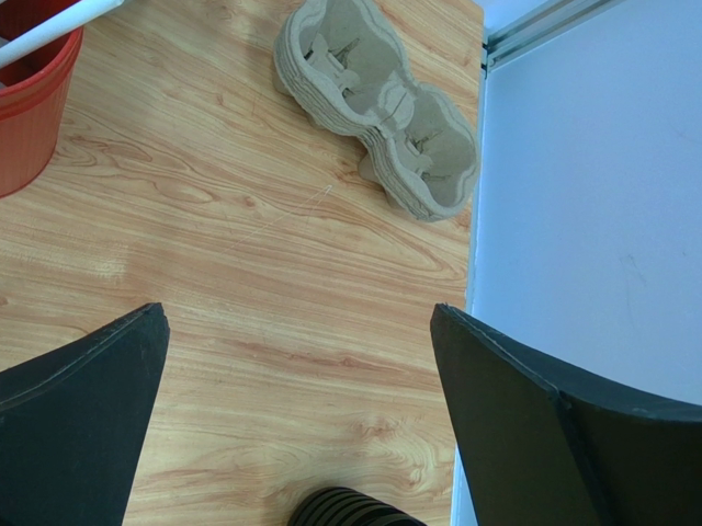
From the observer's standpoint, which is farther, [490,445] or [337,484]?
[337,484]

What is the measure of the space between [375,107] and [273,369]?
0.732 ft

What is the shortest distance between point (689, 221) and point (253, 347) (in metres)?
0.39

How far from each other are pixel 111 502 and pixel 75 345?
0.04 meters

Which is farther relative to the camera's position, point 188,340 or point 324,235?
point 324,235

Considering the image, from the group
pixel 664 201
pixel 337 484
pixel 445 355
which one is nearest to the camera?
pixel 445 355

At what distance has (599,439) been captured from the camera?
0.07 m

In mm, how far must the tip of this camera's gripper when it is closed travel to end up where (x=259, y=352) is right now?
226

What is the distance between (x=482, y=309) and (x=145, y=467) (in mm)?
404

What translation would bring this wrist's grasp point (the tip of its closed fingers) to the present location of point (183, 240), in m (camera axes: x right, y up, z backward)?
(-0.106, 0.033, -0.185)

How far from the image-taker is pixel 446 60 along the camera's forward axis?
540mm

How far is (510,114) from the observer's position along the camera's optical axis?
0.61 metres

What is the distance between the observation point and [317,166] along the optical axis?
16.31 inches

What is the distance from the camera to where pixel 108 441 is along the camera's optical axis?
100mm

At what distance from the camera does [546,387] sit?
0.284 ft

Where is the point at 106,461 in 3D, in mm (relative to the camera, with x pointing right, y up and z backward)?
(-54, -44, -100)

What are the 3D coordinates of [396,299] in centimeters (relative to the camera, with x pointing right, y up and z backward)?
(4.2, -3.5, -45.5)

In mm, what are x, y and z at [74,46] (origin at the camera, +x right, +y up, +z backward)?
(-104, 82, -167)

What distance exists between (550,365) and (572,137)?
20.05 inches

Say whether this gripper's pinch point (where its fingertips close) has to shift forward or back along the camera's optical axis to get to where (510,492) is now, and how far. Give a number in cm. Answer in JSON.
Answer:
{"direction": "back", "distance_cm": 4.9}

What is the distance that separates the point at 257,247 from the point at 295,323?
70 millimetres

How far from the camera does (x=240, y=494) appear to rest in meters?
0.34

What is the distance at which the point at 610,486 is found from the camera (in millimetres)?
69

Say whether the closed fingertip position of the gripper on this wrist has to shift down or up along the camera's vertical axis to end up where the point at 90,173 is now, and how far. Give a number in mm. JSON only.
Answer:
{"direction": "up", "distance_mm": 76}

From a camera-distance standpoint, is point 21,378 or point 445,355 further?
point 445,355

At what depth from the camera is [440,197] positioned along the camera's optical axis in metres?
0.43

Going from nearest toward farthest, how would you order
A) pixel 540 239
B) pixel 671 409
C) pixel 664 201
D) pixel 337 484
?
pixel 671 409 → pixel 337 484 → pixel 664 201 → pixel 540 239
